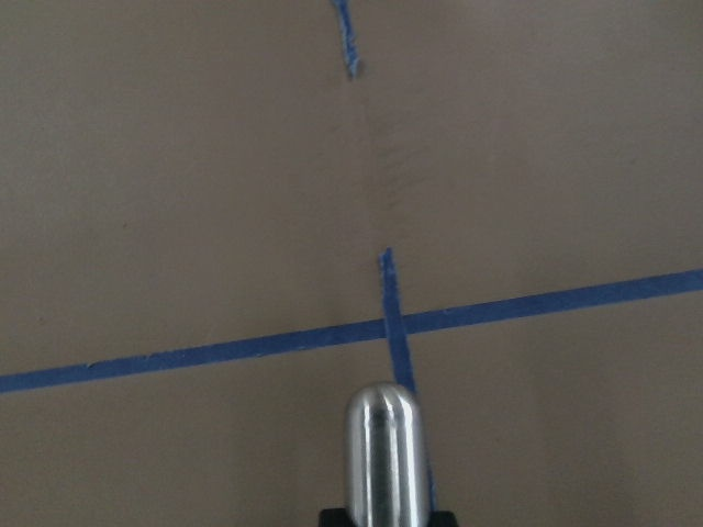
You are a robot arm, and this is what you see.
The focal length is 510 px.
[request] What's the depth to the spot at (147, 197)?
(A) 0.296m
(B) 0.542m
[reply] (A) 0.296m
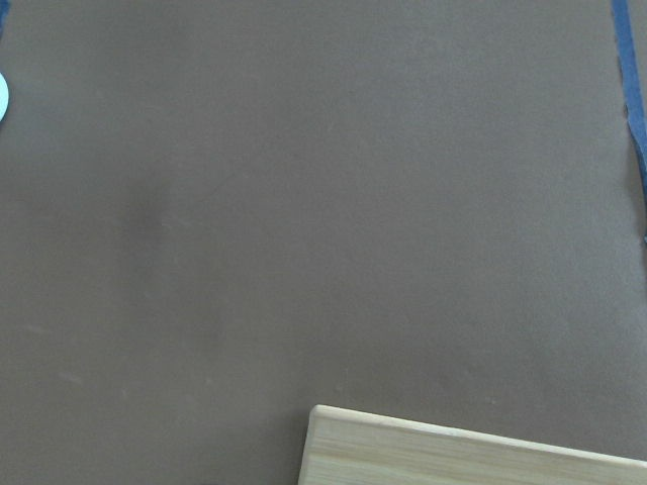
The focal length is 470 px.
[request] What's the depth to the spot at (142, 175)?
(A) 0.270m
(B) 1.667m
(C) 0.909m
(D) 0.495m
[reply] (A) 0.270m
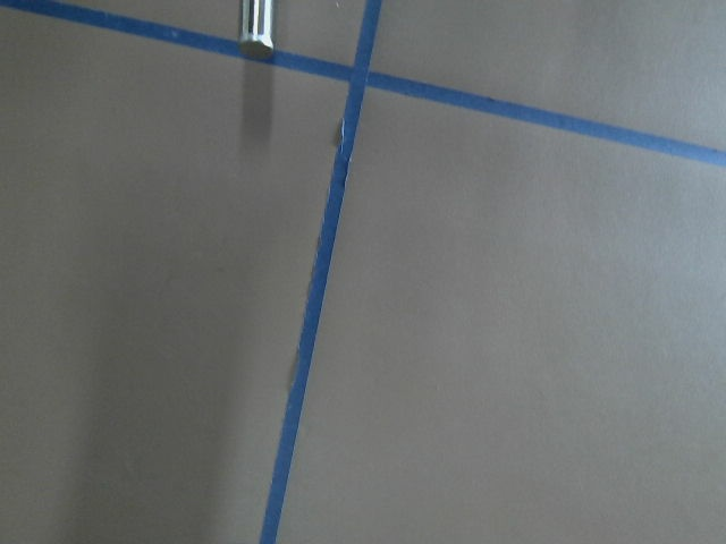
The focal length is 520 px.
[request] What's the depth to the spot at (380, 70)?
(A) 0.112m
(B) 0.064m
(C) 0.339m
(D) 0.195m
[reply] (C) 0.339m
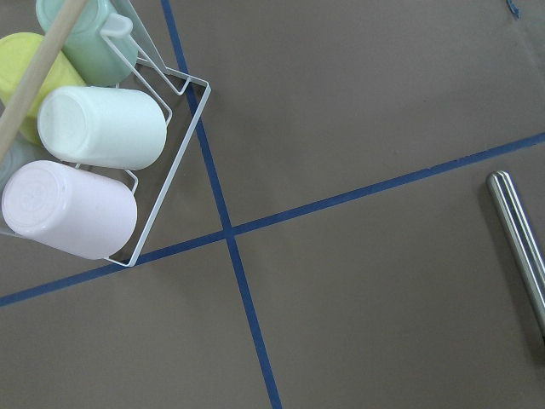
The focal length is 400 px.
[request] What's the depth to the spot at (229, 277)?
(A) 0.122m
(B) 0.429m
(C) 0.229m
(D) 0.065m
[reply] (B) 0.429m
